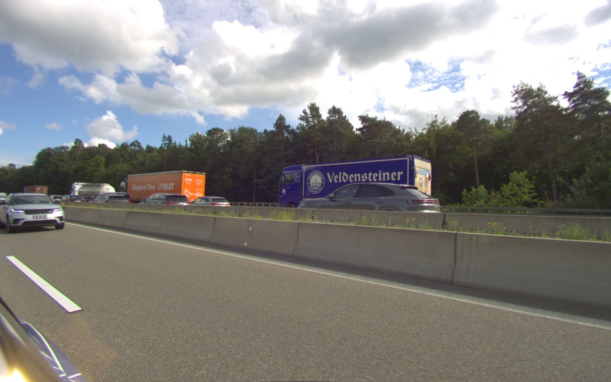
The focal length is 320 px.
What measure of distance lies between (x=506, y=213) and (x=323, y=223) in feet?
12.6

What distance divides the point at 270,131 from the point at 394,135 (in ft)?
81.2

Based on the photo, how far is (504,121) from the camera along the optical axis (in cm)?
6355

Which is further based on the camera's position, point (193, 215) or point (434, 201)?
point (193, 215)

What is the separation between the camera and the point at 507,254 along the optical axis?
474 cm

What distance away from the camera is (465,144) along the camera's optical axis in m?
49.0

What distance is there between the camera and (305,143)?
219ft

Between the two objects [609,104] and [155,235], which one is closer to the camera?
[155,235]

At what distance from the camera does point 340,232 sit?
675cm

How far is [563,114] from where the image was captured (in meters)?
39.8

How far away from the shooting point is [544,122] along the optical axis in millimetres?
37994

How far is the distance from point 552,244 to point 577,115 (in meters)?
49.7

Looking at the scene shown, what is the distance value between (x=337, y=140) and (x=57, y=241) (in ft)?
167

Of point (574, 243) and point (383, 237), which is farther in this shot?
point (383, 237)

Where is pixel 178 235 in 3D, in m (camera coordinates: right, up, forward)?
(-4.20, -1.53, 10.93)

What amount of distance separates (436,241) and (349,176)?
515 inches

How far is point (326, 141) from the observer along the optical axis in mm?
58494

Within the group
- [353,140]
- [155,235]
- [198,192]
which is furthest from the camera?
[353,140]

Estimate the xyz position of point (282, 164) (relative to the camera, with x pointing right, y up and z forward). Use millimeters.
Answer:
(-4023, 5395, 69312)

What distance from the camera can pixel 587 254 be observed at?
4191 millimetres

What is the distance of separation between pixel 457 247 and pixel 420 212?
179 cm

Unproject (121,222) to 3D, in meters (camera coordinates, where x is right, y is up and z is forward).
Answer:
(-8.28, -1.44, 14.64)

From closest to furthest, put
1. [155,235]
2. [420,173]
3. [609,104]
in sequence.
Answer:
[155,235] < [420,173] < [609,104]
